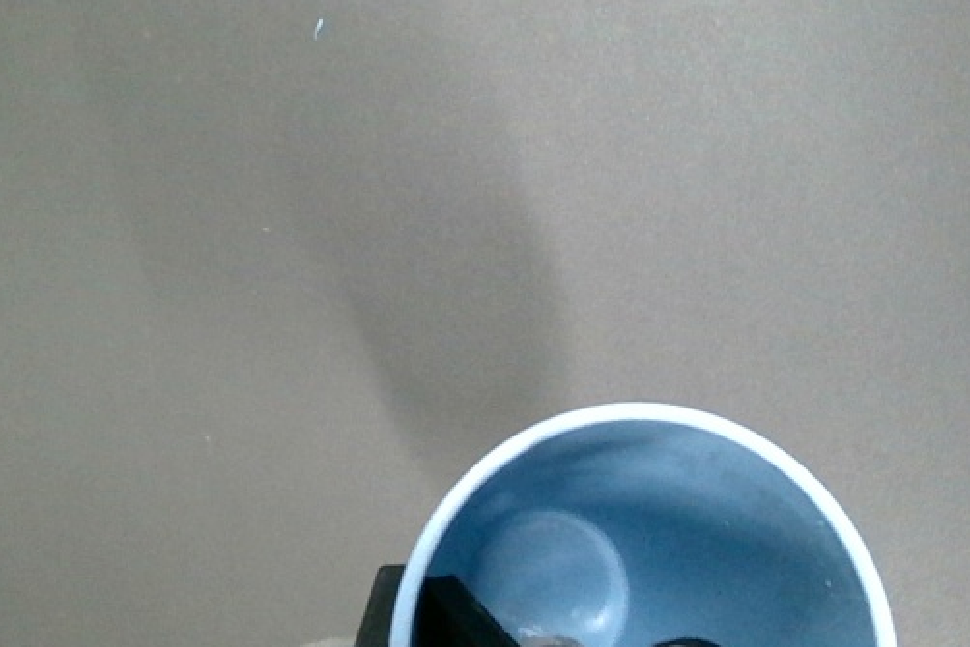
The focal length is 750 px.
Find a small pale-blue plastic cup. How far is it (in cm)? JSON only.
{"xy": [628, 526], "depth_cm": 20.4}
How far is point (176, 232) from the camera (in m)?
0.317
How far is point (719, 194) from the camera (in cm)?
27.9
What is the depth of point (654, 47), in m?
0.281
